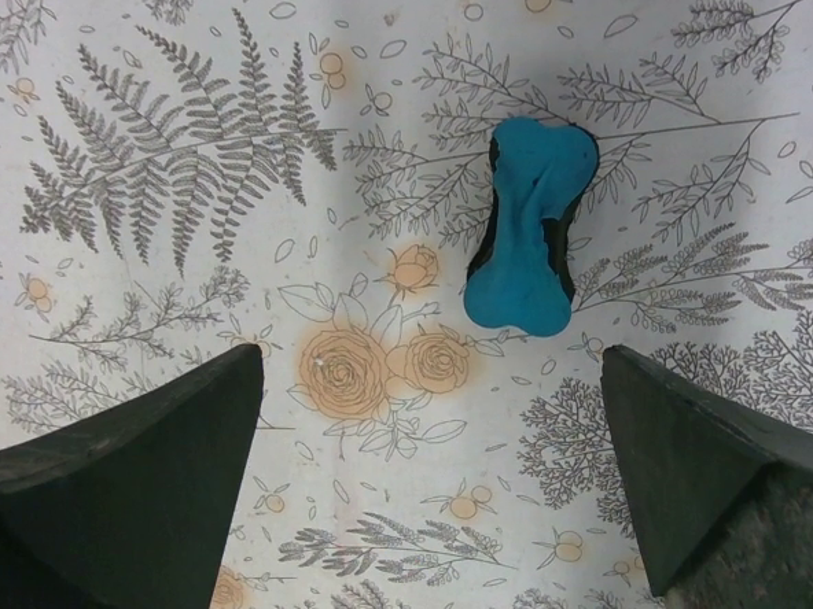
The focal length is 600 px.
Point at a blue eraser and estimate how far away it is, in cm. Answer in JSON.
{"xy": [525, 232], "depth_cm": 19.9}
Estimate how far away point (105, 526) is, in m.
0.079
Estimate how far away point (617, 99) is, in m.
0.206
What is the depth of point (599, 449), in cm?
23.7
